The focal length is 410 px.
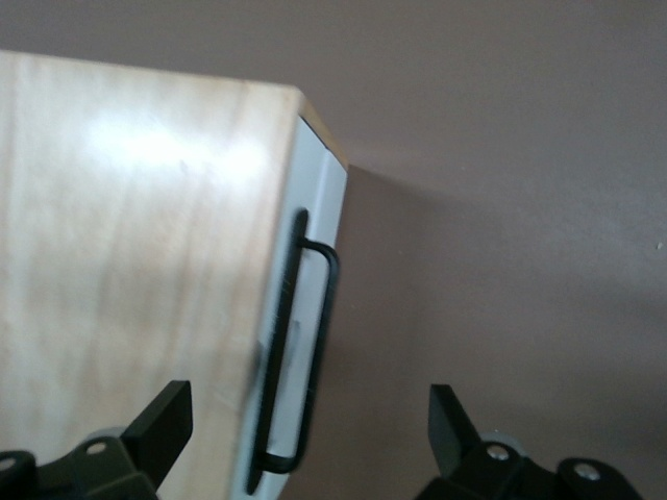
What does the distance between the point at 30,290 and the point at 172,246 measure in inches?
4.08

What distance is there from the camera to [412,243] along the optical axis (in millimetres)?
424

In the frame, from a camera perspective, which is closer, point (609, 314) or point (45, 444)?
point (45, 444)

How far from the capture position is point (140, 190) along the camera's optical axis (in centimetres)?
24.2

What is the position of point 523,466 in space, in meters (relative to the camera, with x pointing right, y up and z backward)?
(0.047, -0.053, -0.101)

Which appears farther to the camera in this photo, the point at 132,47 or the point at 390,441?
the point at 132,47

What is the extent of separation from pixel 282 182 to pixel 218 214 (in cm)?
4.2

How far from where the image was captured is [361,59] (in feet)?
1.418

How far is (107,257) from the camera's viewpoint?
246 millimetres

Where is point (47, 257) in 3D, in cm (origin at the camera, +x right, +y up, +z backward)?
(-18.3, -0.2, -25.4)

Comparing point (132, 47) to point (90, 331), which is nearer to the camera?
point (90, 331)

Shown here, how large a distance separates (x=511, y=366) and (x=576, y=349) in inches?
2.55

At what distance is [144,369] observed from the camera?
243mm

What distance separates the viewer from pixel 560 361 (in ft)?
1.311

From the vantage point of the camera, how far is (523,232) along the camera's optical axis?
40.5cm

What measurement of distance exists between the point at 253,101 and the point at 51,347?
19.9cm

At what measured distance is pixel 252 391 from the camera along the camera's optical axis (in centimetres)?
23.9

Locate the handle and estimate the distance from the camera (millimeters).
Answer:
(318,344), 275 millimeters
